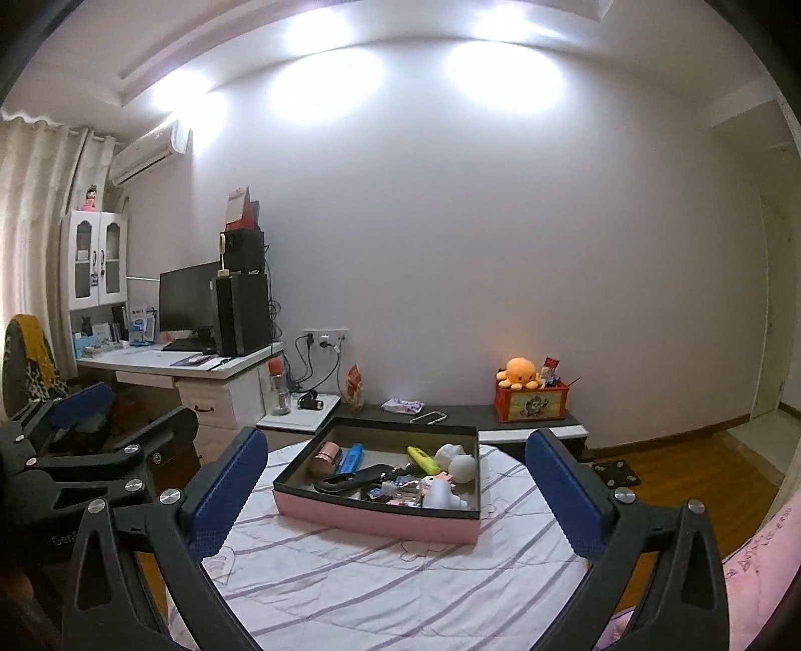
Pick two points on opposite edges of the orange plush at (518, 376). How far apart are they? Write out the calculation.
Physical span ≈ 14.2 cm
Opposite edges: (518, 357), (518, 390)
Span in the image = 390 − 357 = 33 px
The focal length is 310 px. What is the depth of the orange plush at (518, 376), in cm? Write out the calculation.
Distance from the camera = focal length × physical span ÷ span in the image = 310 × 14.2 ÷ 33 = 133.4 cm
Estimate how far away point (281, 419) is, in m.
1.283
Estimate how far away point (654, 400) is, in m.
1.377
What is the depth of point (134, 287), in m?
1.651
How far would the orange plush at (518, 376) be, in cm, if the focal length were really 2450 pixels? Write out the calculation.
Distance from the camera = focal length × physical span ÷ span in the image = 2450 × 14.2 ÷ 33 = 1054.2 cm
